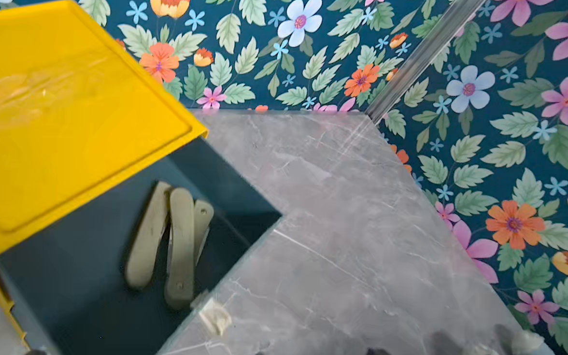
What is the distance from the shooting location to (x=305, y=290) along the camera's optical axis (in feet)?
1.662

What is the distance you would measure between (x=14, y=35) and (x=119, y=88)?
9.9 cm

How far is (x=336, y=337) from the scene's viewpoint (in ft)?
1.587

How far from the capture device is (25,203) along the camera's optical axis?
17.0 cm

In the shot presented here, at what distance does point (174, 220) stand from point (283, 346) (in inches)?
10.19

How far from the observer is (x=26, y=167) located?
0.596 feet

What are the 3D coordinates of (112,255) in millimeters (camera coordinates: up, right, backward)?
(-59, -140, -240)

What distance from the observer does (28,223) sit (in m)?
0.165

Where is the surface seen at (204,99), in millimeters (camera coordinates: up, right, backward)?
(150, -167, -647)

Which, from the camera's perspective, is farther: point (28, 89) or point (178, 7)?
point (178, 7)

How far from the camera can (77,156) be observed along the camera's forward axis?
20.3 centimetres

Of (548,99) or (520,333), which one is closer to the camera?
(520,333)

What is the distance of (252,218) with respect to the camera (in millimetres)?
300

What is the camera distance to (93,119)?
0.227 meters

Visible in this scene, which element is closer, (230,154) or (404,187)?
(230,154)

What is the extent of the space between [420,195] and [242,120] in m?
0.428

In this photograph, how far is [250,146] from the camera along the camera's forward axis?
642 mm

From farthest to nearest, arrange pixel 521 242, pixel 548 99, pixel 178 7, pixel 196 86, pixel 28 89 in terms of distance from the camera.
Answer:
pixel 521 242 → pixel 548 99 → pixel 196 86 → pixel 178 7 → pixel 28 89

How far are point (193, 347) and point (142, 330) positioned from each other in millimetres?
181

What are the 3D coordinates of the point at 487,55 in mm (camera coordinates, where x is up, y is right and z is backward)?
(231, 396, -768)

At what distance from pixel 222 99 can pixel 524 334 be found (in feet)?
2.122

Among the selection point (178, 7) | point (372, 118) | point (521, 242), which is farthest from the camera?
point (372, 118)

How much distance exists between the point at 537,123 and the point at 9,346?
0.894 metres
